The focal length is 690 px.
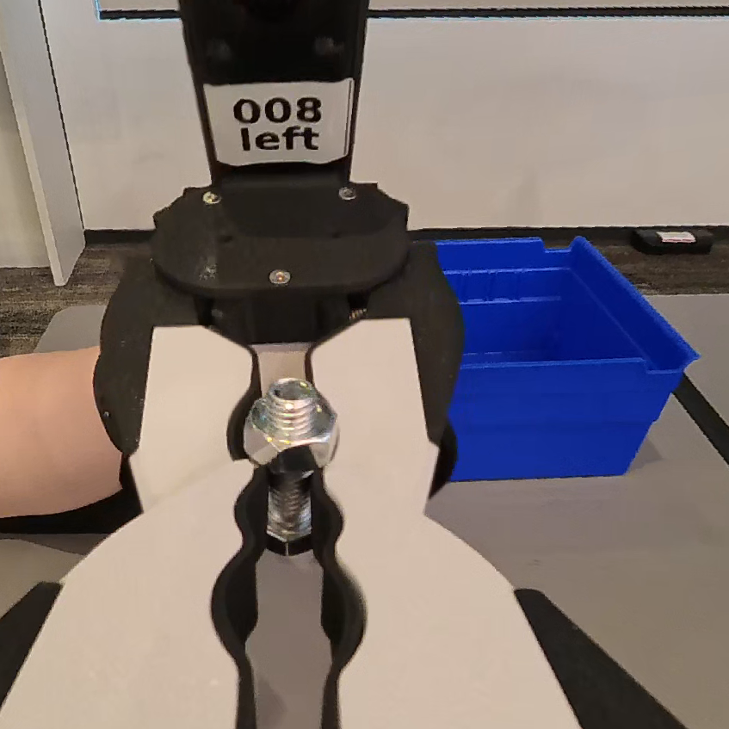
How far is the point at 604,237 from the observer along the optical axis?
319.5cm

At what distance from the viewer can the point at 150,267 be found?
202 millimetres

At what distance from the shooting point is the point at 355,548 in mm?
99

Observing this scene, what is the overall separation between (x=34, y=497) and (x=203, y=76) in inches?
11.43

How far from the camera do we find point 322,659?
363 mm

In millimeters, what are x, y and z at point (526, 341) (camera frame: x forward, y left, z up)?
(680, -146, 12)

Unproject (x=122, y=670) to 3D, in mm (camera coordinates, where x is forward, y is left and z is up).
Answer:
(72, 28, -35)

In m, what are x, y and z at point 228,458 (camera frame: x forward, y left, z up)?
(0.156, 0.031, -0.022)

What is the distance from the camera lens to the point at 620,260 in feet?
9.816

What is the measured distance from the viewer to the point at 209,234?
205 millimetres

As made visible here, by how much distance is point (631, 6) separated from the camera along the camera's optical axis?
2.887 m

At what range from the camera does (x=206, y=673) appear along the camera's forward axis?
0.073 meters

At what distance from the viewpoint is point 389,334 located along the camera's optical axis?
0.612ft
